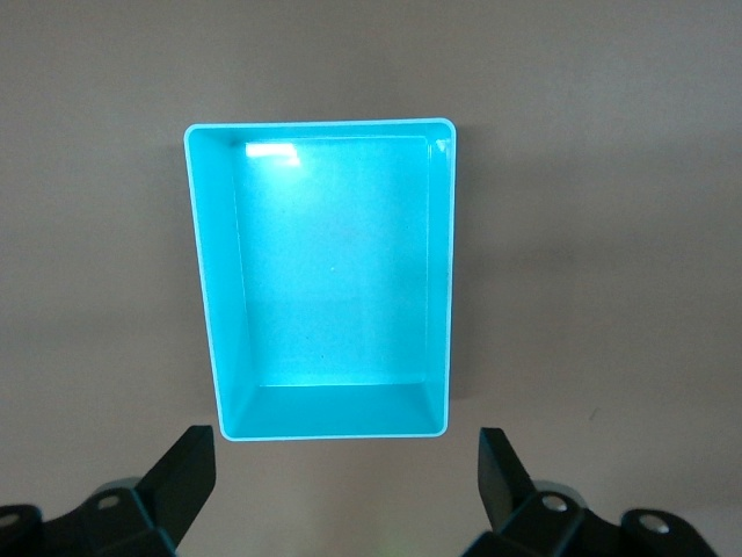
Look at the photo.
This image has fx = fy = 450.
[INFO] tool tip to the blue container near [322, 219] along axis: 36.4cm
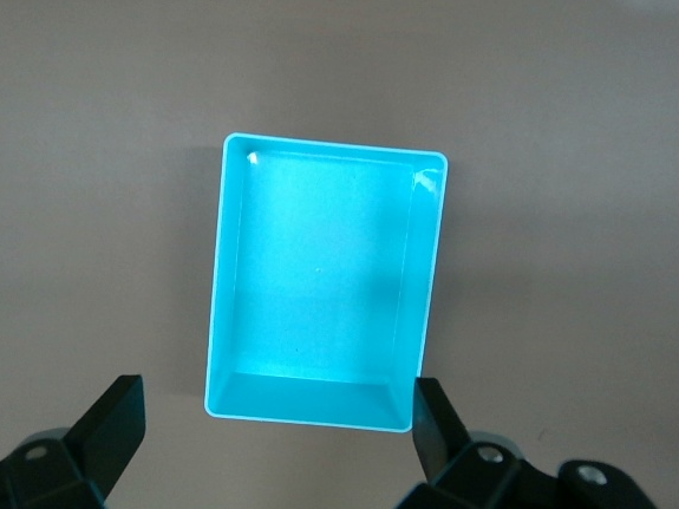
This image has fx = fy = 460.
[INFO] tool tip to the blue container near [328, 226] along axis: 44.2cm
